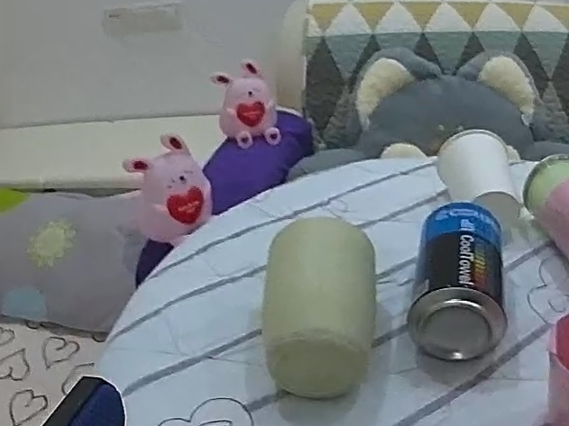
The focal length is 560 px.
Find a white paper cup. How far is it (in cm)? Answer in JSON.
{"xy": [481, 167], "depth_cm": 48.4}
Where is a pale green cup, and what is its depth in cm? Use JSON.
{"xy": [318, 305], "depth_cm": 32.6}
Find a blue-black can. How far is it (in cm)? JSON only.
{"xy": [458, 280], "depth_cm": 34.0}
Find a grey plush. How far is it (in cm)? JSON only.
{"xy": [443, 107], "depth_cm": 103.7}
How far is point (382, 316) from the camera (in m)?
0.402
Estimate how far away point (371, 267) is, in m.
0.376
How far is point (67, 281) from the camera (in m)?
1.013
